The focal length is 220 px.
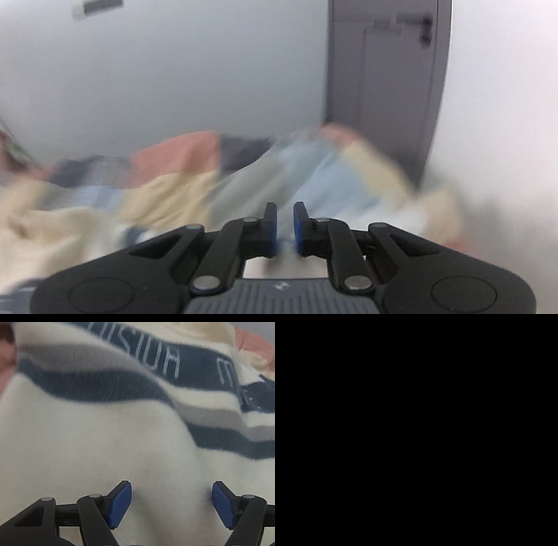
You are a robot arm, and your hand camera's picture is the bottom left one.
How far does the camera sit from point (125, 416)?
0.198m

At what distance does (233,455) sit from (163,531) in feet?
0.426

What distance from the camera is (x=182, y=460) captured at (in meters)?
0.185

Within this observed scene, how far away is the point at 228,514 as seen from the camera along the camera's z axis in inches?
4.06

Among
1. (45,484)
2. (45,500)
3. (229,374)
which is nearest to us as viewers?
(45,500)

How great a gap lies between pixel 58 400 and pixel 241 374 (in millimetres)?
371

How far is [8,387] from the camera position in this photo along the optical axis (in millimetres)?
170

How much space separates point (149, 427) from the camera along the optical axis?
0.194m

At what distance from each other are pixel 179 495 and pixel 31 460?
120mm

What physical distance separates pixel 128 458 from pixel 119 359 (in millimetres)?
102

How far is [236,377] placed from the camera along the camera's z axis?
1.030 ft

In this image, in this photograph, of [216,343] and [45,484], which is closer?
[45,484]

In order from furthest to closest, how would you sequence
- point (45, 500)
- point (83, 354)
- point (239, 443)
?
point (239, 443) > point (83, 354) > point (45, 500)

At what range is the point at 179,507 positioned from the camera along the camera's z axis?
168 millimetres

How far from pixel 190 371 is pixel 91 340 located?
14.1cm

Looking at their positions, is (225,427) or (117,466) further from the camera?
(225,427)

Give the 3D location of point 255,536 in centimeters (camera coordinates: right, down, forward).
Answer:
(4.2, 3.8, 6.5)

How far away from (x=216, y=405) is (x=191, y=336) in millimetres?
185

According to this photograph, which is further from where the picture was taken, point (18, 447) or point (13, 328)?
point (13, 328)

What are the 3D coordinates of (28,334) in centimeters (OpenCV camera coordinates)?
(-12.2, -10.5, 20.0)

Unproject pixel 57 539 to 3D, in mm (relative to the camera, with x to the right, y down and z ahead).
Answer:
(-30, 37, 68)

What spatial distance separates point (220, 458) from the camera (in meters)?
0.227

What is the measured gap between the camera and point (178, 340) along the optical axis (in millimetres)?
367
